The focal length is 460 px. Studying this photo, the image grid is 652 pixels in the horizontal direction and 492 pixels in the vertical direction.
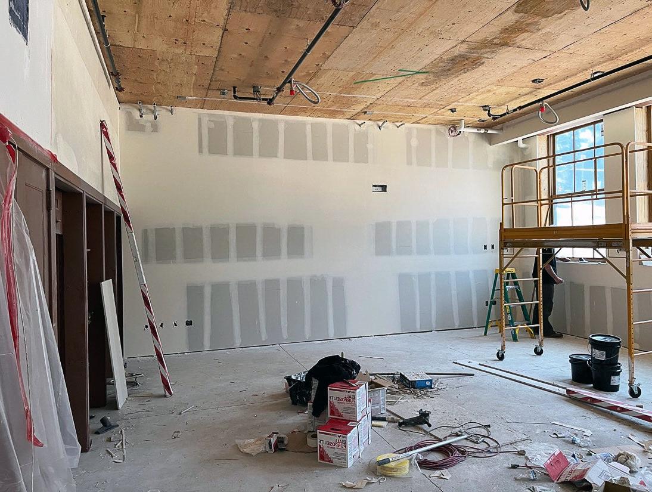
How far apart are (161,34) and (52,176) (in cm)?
220

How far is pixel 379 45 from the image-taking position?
447 cm

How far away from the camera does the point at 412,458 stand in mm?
3033

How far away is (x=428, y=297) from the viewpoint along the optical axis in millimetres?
7547

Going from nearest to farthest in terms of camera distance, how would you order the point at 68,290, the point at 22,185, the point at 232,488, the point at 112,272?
1. the point at 22,185
2. the point at 232,488
3. the point at 68,290
4. the point at 112,272

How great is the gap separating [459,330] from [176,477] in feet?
18.7

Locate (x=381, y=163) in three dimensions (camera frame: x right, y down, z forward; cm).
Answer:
(89, -131, 733)

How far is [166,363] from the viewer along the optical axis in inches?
224

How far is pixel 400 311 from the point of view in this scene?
738 centimetres

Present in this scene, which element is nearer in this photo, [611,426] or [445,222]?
[611,426]

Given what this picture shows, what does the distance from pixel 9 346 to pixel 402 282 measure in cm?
638

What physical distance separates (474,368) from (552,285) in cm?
259

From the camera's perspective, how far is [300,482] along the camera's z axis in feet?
9.22

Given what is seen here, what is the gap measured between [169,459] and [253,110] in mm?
4734

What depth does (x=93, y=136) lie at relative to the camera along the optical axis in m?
4.20

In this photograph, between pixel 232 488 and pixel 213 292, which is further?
pixel 213 292

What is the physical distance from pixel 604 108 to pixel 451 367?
152 inches

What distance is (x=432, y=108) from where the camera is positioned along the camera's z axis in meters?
6.69

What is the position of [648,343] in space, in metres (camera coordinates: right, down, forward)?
(4.07, 1.23, 5.80)

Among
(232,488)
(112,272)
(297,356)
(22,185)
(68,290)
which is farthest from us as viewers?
(297,356)

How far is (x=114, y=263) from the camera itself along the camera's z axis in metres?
5.05

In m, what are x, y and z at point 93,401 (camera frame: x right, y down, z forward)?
(-2.14, 1.43, 4.23)

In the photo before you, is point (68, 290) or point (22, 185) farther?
point (68, 290)
